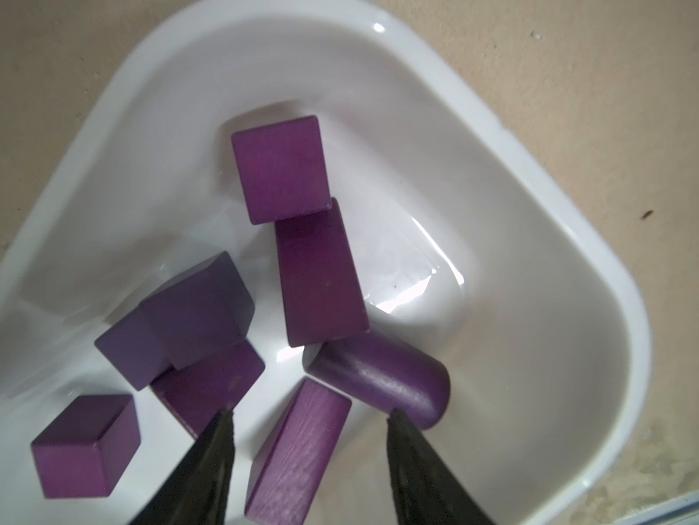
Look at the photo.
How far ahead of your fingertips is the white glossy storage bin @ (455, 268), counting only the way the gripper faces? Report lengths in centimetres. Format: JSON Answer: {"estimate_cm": 5.8}
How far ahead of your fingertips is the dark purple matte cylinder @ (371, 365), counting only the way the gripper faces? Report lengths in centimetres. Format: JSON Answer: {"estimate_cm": 2.5}
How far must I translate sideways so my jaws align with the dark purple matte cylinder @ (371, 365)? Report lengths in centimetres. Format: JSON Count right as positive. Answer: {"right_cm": 2.4}
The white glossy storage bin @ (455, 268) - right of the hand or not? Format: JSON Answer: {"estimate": true}
